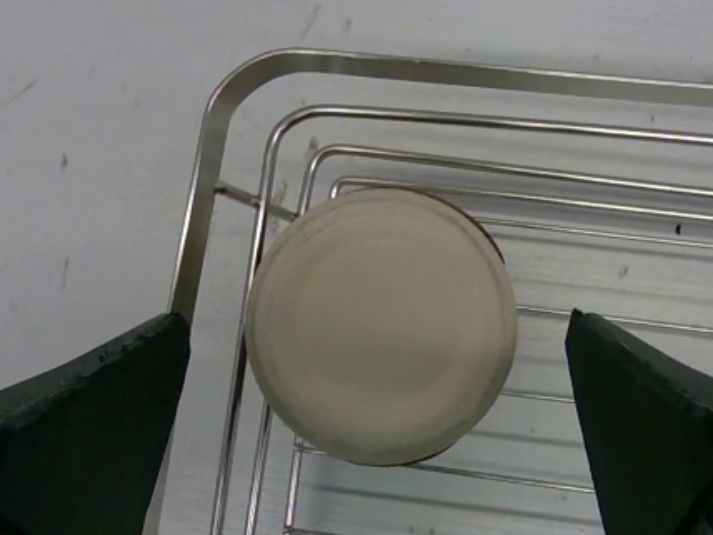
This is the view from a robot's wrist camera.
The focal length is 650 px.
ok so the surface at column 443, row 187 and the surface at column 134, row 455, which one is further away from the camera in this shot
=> It's the surface at column 443, row 187.
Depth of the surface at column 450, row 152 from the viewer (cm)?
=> 26.2 centimeters, roughly.
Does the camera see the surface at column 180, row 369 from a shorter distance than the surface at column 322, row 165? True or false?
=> True.
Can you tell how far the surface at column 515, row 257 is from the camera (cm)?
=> Estimated at 25.5 centimeters.
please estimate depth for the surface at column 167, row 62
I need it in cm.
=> It's about 28.3 centimeters away.
